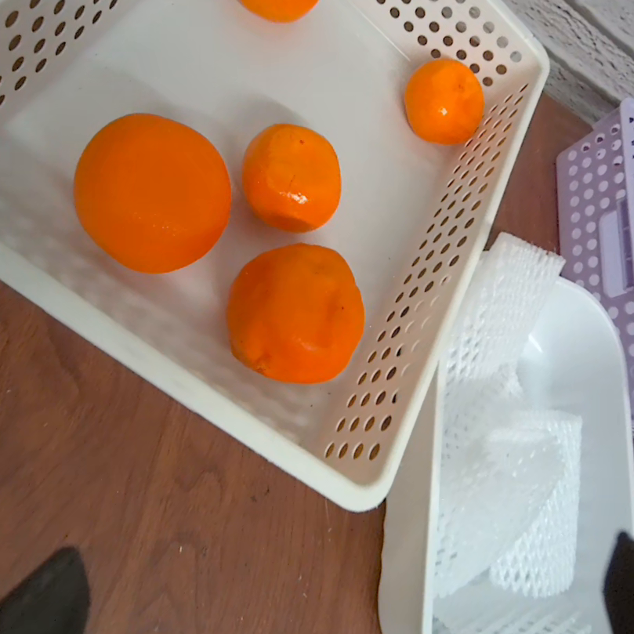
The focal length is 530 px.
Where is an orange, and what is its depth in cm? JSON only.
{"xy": [151, 172], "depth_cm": 25.6}
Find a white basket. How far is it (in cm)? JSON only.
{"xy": [114, 28], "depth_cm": 32.3}
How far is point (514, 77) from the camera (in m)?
0.41
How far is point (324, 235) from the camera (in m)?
0.35
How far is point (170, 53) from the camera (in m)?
0.34
